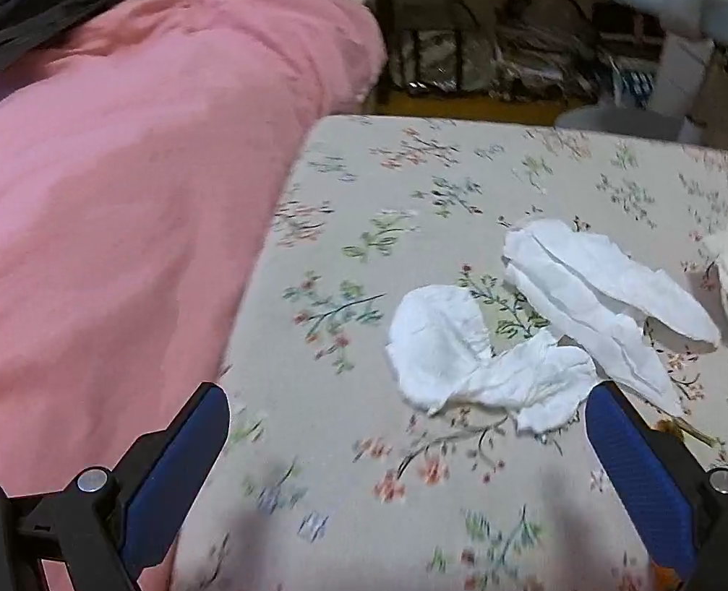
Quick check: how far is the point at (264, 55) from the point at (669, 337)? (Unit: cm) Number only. 38.3
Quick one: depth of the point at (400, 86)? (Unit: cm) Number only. 128.3
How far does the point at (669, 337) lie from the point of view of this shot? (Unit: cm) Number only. 18.9
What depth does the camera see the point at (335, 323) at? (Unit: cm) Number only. 20.3
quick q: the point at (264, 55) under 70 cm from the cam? Yep.
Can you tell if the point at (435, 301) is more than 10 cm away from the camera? Yep.
